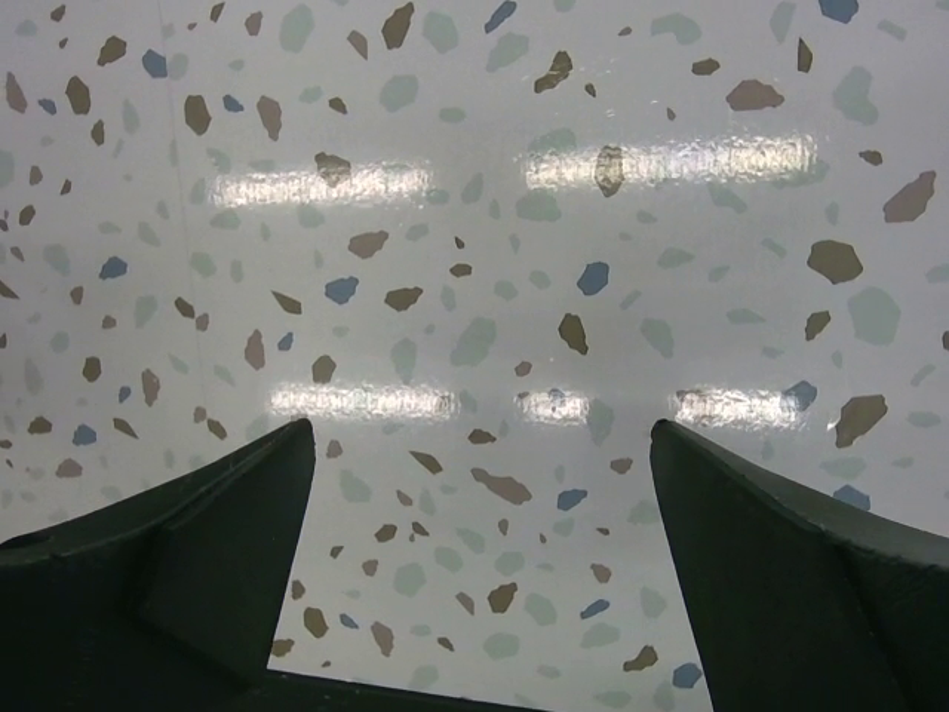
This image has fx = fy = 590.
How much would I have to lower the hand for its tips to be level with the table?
12.4 cm

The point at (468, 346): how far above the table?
0.0 cm

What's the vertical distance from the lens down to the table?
26.3 cm

